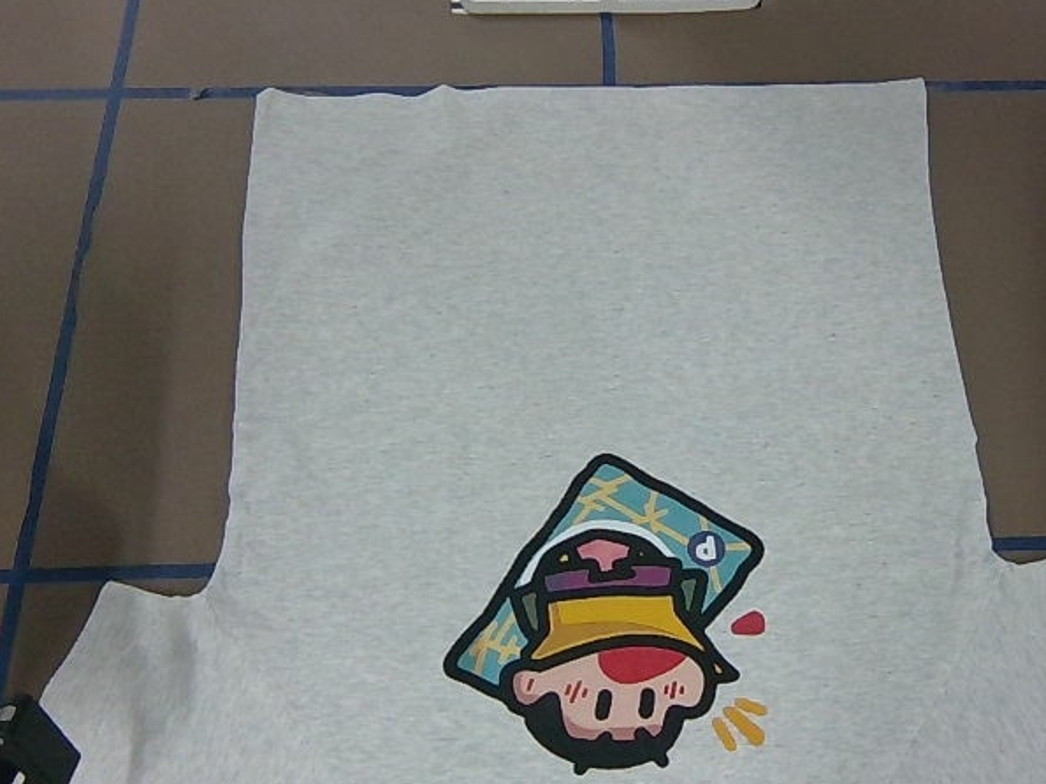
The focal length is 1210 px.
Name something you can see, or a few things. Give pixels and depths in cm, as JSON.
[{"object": "grey cartoon print t-shirt", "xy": [607, 603], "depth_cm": 81.4}]
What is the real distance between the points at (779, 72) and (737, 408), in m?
0.313
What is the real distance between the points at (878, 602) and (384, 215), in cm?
47.0
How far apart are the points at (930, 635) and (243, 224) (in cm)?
59.4
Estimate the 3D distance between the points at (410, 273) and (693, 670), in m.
0.368
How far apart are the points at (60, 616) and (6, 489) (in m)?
0.104
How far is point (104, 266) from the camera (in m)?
0.913
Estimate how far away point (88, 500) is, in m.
0.835
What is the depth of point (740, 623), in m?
0.815
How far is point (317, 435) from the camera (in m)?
0.859
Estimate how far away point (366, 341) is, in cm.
89.0
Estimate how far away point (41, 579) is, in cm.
81.3
